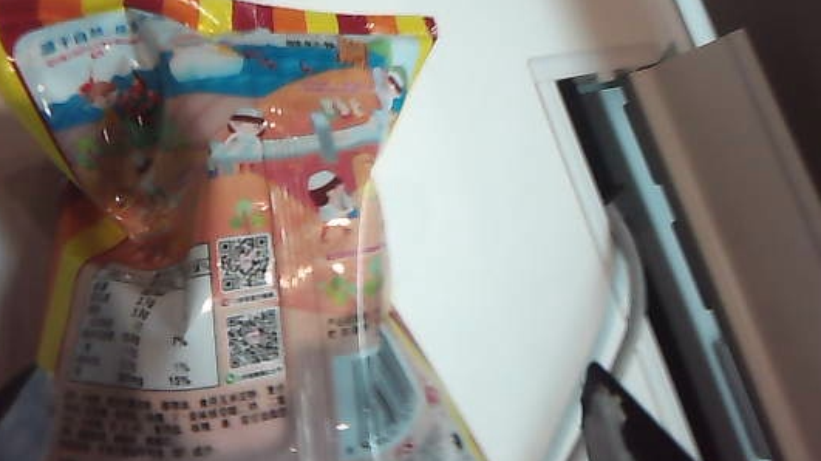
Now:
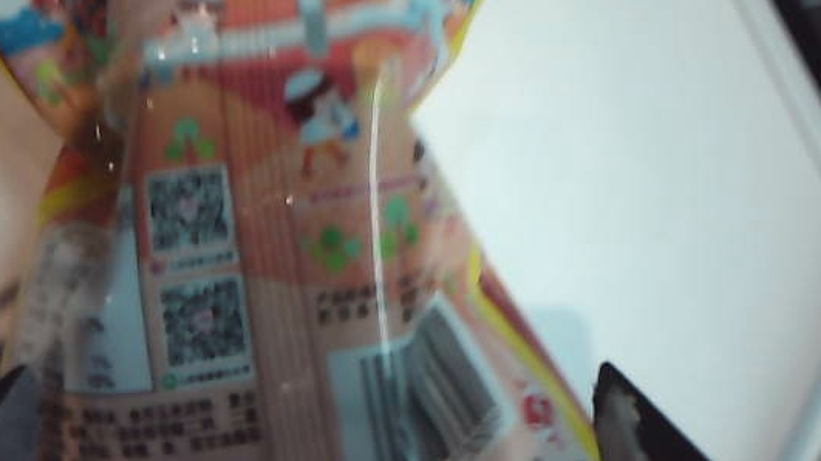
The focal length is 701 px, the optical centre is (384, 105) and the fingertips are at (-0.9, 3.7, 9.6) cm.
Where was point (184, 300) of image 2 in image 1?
[242, 324]
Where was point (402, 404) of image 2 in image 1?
[373, 390]
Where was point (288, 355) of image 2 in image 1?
[307, 359]
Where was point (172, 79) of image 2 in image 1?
[232, 172]
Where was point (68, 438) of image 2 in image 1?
[144, 422]
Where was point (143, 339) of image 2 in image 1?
[213, 350]
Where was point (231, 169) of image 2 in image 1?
[273, 236]
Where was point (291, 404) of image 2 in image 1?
[308, 392]
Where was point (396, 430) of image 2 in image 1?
[369, 407]
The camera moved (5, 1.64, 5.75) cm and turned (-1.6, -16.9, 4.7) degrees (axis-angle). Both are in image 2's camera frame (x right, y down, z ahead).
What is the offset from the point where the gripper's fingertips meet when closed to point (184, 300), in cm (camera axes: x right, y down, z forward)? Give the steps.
In image 1: (242, 324)
Lens distortion: small
Corrected for the turn = (242, 324) rotated by (1.6, 16.9, -4.7) degrees = (468, 302)
Disparity in x = 468 - 184 = 284 px
Pixels from centre = 468 - 384 = 84 px
Depth = (focal length · move right - pixels from centre · move ahead) / disparity = (701 · 5 - 84 · 5.75) / 284 = (3505 - 483) / 284 = 3022 / 284 = 10.6 cm
Right of the camera = (x - centre x) · depth / focal length = (184 - 384) · 10.6 / 701 = -3.0 cm
Down from the camera = (y - centre y) · depth / focal length = (300 - 105) · 10.6 / 701 = 2.9 cm
From the fingertips = (right, down, depth) - fingertips = (-3.0, 2.9, 10.6) - (-0.9, 3.7, 9.6) = (-2.1, -0.8, 1.0) cm
Between the fingers? maybe
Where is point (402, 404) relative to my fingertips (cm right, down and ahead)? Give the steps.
In image 1: (373, 390)
Lens distortion: small
Corrected for the turn = (373, 390) rotated by (1.6, 16.9, -4.7) degrees = (608, 371)
Disparity in x = 608 - 402 = 206 px
Pixels from centre = 608 - 384 = 224 px
Depth = (focal length · move right - pixels from centre · move ahead) / disparity = (701 · 5 - 224 · 5.75) / 206 = (3505 - 1288) / 206 = 2217 / 206 = 10.8 cm
Right of the camera = (x - centre x) · depth / focal length = (402 - 384) · 10.8 / 701 = 0.3 cm
Down from the camera = (y - centre y) · depth / focal length = (404 - 105) · 10.8 / 701 = 4.6 cm
From the fingertips = (right, down, depth) - fingertips = (0.3, 4.6, 10.8) - (-0.9, 3.7, 9.6) = (1.2, 0.9, 1.2) cm
Between the fingers? maybe
